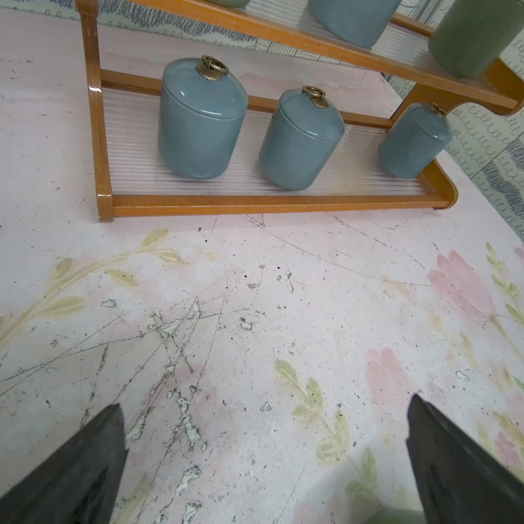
Query: What forward distance along the tool axis separates the fingertips from the green canister near (479,26)?
Result: Approximately 30.9 cm.
Query: Figure out whether the green canister near (479,26) lies left or right of the hand.
Result: Right.
Query: From what the wrist cam shows, up or down to be dead-on the green canister near (479,26)?
Result: Up.
